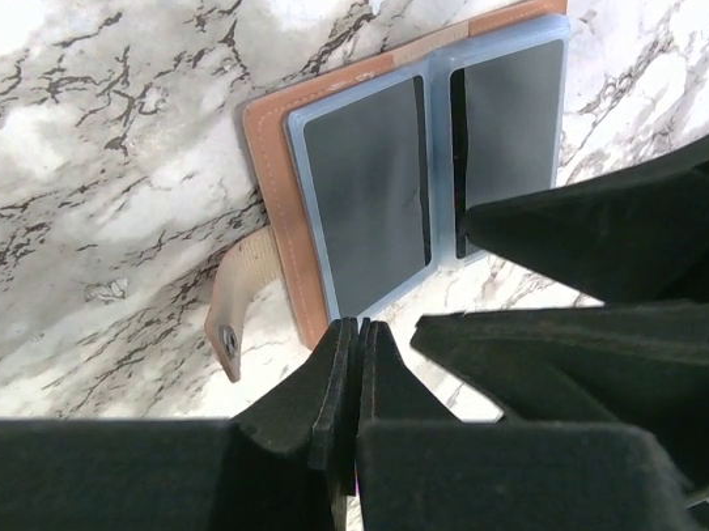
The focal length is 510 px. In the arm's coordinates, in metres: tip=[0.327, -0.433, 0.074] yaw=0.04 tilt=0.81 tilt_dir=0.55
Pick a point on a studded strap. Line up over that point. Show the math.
Studded strap: pixel (230, 321)
Where the gripper would land: (268, 267)
Error right in the picture ≈ -0.026 m
Error up in the picture ≈ 0.001 m
Picture right, in the arm's axes = (cos(yaw), sin(yaw)) = (cos(0.04), sin(0.04)) = (0.999, 0.040)
Picture up, in the arm's axes = (-sin(yaw), cos(yaw)) = (-0.040, 0.999)
Move = error right × picture right + error up × picture up = -0.026 × (0.999, 0.040) + 0.001 × (-0.040, 0.999) = (-0.026, 0.000) m
Goal = tip + move = (0.327, -0.433) + (-0.026, 0.000) = (0.301, -0.433) m
Distance to move = √((-0.026)² + 0.000²) = 0.026 m
Already lined up (within 0.02 m)? 0.026 ≥ 0.02, so no
